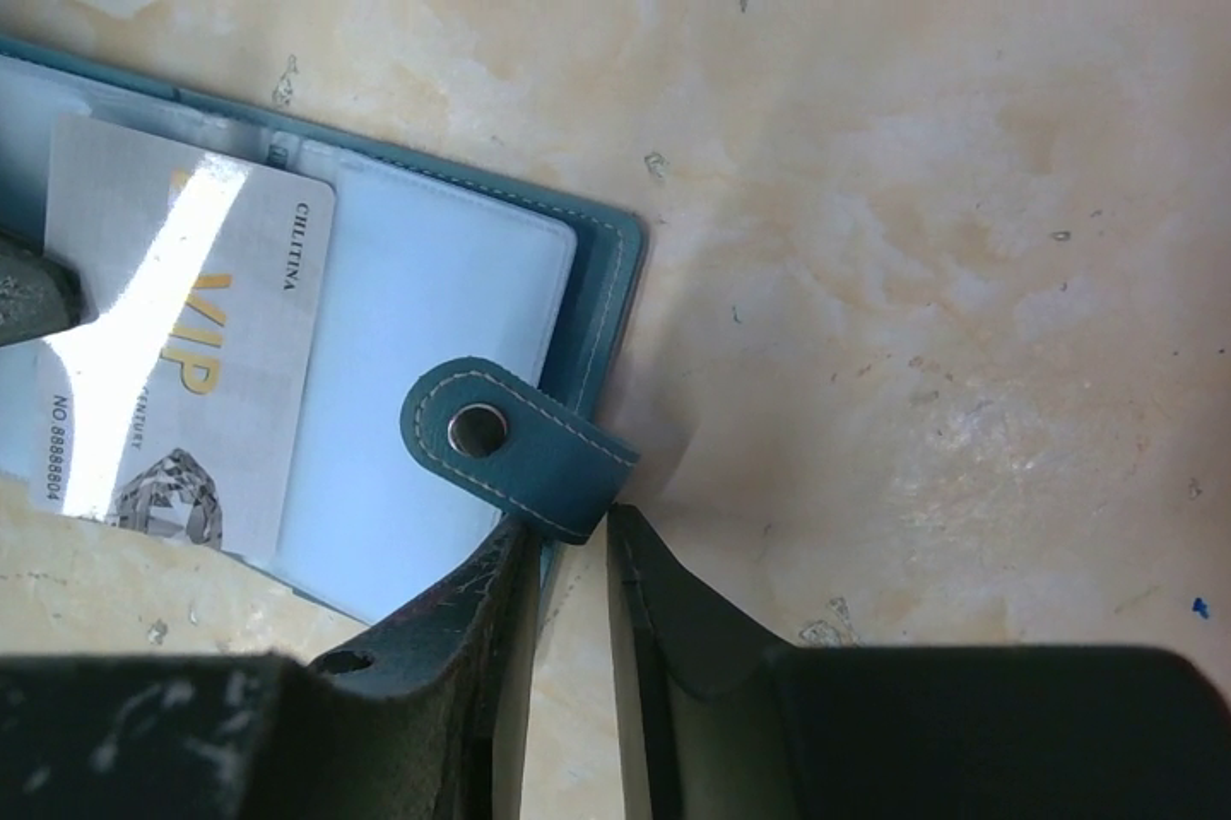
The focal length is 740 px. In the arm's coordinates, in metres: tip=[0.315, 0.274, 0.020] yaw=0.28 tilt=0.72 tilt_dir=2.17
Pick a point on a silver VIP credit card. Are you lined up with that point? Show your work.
Silver VIP credit card: pixel (180, 342)
Where the gripper would land, going straight down: (575, 516)
Error right in the image ≈ -0.084 m
Error up in the image ≈ 0.034 m
Image right, in the arm's axes = (cos(yaw), sin(yaw)) = (cos(0.28), sin(0.28)) = (0.961, 0.276)
Image up, in the arm's axes = (-sin(yaw), cos(yaw)) = (-0.276, 0.961)
Move = error right × image right + error up × image up = -0.084 × (0.961, 0.276) + 0.034 × (-0.276, 0.961) = (-0.090, 0.009) m
Target = tip + move = (0.315, 0.274) + (-0.090, 0.009) = (0.225, 0.283) m
Distance to move = √((-0.090)² + 0.009²) = 0.090 m
Lined up (within 0.02 m)? 0.090 ≥ 0.02, so no
